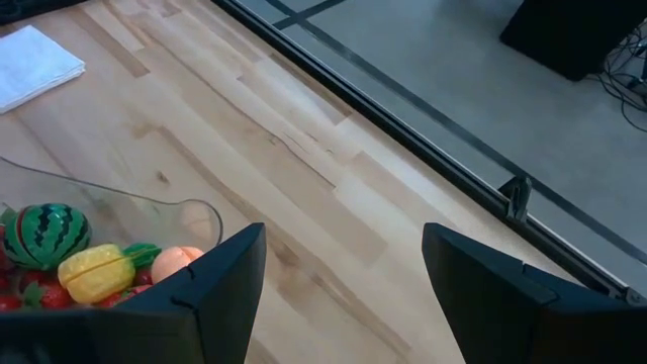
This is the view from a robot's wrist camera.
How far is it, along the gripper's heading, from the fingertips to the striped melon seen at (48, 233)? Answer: 15.2 cm
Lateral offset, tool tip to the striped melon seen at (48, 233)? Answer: 24.8 cm left
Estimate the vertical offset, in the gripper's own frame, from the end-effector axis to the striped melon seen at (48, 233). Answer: 8.5 cm down
